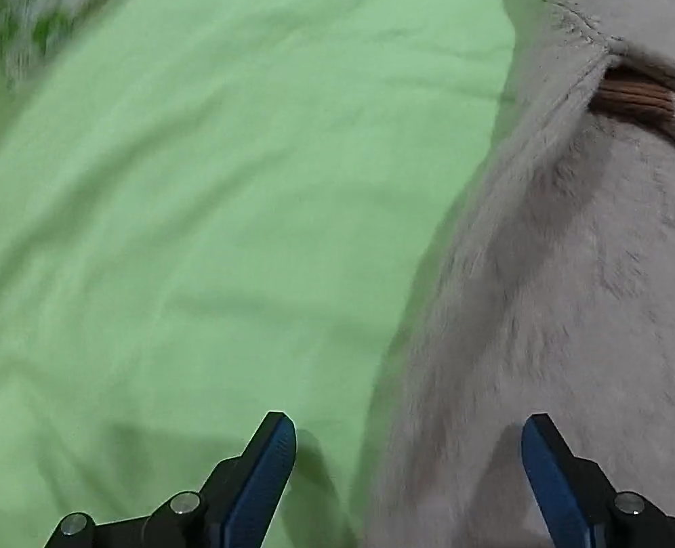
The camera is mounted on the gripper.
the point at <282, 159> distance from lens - 15.8 cm
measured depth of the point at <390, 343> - 13.2 cm
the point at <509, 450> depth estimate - 10.9 cm
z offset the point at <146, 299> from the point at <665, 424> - 4.6 cm
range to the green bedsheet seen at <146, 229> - 15.3 cm
